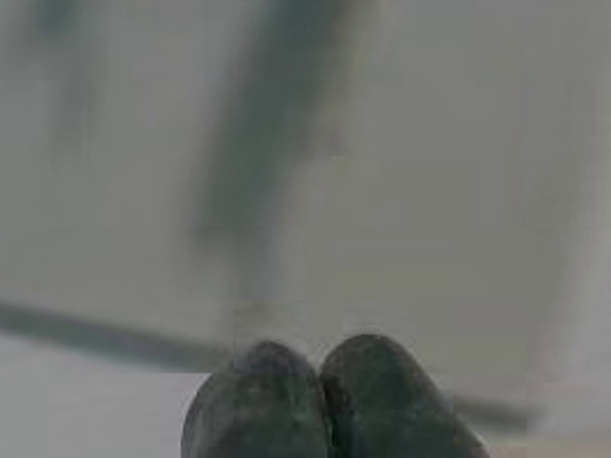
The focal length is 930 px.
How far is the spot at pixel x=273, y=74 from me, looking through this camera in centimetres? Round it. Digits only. 25
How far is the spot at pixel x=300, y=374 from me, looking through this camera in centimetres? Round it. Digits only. 9
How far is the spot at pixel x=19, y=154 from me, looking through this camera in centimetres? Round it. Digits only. 28
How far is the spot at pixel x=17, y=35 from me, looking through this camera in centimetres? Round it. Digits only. 27
